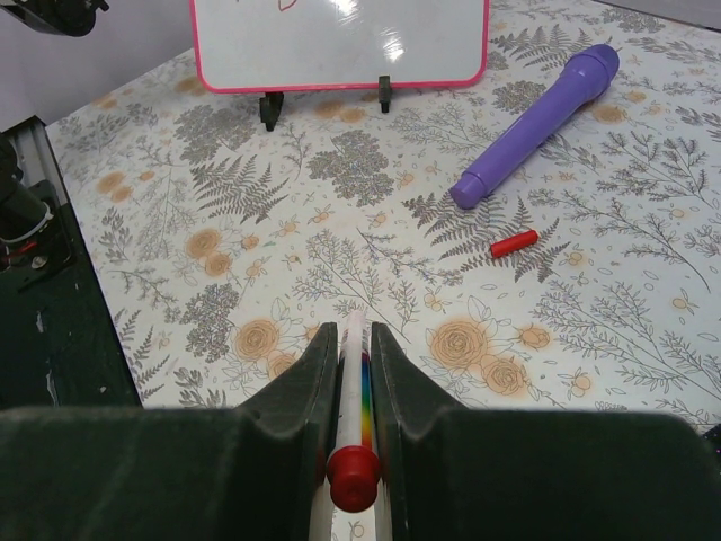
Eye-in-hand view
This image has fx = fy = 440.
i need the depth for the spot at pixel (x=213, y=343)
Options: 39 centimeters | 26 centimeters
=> 39 centimeters
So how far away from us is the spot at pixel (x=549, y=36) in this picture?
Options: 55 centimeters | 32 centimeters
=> 55 centimeters
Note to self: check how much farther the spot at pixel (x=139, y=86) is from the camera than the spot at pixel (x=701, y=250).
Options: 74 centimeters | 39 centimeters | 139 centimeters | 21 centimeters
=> 39 centimeters
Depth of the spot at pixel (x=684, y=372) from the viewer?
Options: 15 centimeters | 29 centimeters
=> 29 centimeters
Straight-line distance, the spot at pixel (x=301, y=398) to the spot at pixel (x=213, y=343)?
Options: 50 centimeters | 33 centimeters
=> 33 centimeters
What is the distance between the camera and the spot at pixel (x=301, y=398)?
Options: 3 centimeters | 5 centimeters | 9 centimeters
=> 9 centimeters
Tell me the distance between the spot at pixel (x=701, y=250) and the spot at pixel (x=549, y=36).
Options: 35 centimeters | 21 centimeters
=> 35 centimeters
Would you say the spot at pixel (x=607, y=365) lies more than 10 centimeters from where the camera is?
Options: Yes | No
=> Yes
